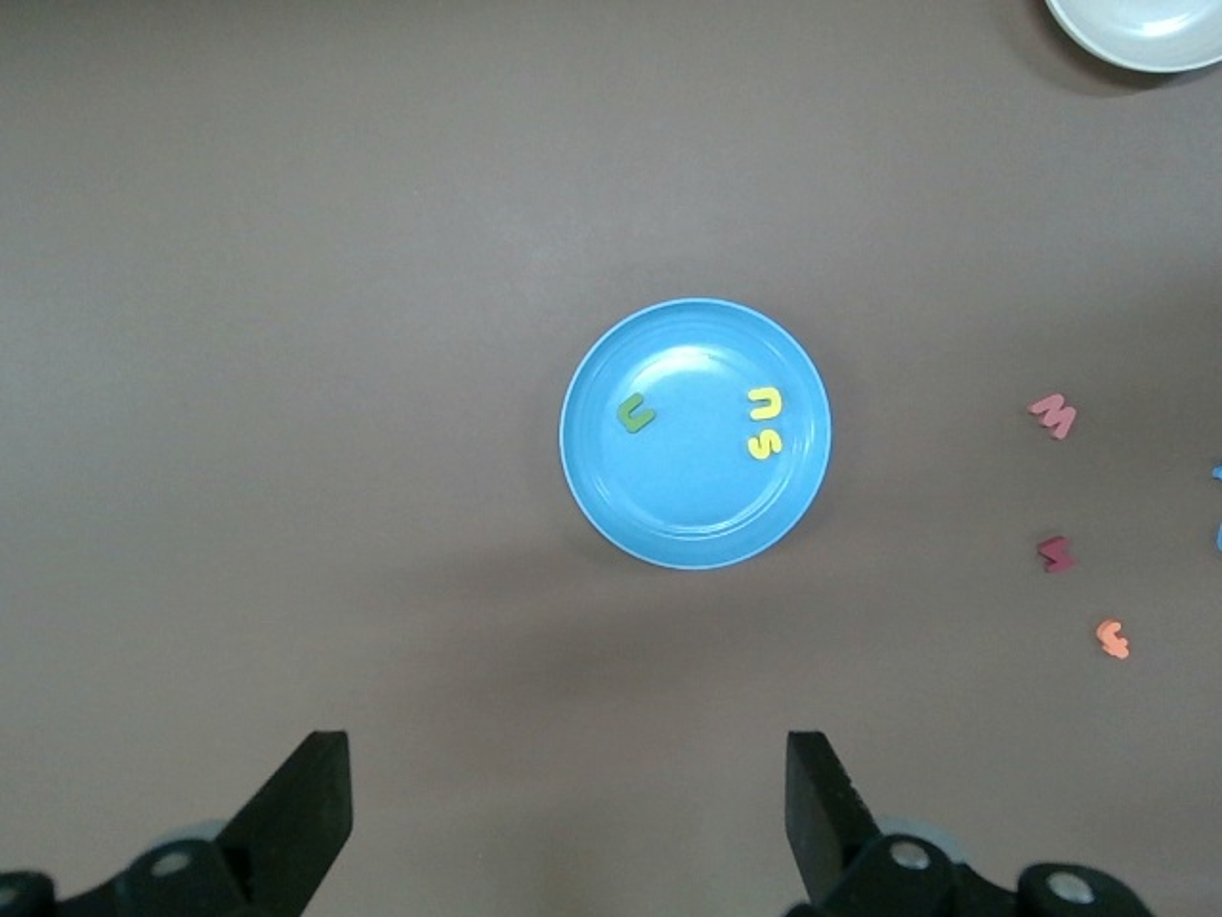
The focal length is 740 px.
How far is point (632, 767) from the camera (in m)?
0.594
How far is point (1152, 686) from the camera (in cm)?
59.3
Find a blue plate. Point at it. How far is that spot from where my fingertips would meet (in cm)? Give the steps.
Where the fingertips would meet: pixel (570, 747), depth: about 16.4 cm
Blue plate: pixel (697, 411), depth: about 55.5 cm
Forward = object depth - fingertip depth = 55.5 - 16.4 = 39.1 cm
Right of the fingertips: about 7.1 cm
Down from the fingertips: about -10.4 cm
Straight-line distance = sqrt(forward^2 + right^2 + down^2) = sqrt(39.1^2 + 7.1^2 + (-10.4)^2) = 41.1 cm
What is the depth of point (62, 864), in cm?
59.5
